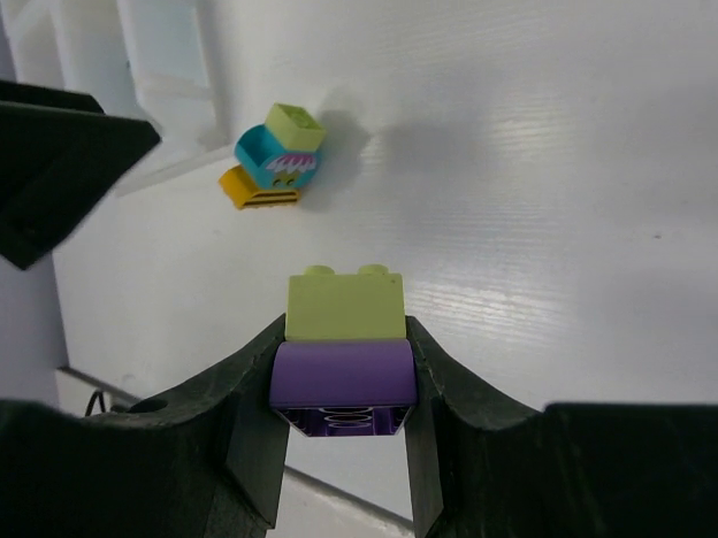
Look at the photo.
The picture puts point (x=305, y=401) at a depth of 4.2 inches.
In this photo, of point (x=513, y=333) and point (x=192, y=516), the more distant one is point (x=513, y=333).
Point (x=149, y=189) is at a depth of 20.8 inches.
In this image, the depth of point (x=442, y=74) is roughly 11.7 inches.
